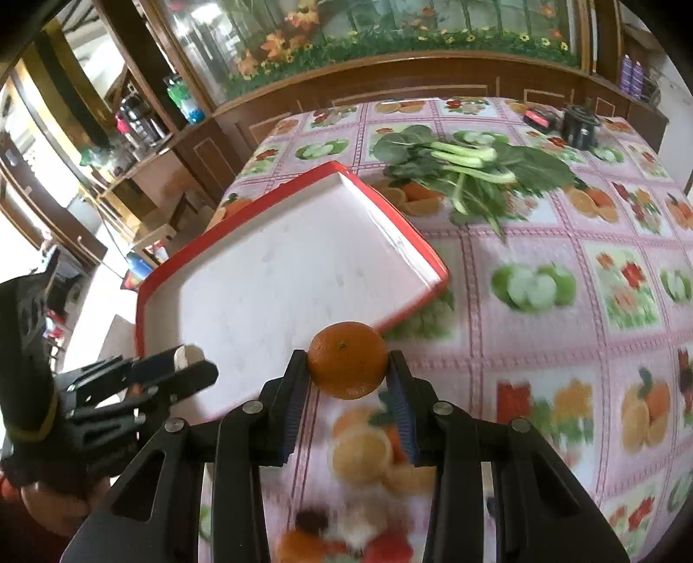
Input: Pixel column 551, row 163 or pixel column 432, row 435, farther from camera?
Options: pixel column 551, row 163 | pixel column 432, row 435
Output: pixel column 551, row 163
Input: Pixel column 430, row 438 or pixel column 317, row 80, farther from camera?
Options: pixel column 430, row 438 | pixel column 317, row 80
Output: pixel column 317, row 80
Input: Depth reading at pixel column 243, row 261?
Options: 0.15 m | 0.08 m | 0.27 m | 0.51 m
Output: 0.27 m
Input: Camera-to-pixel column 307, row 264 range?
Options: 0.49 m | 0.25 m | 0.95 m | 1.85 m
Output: 0.25 m
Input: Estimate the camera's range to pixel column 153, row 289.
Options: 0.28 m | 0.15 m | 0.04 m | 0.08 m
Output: 0.28 m
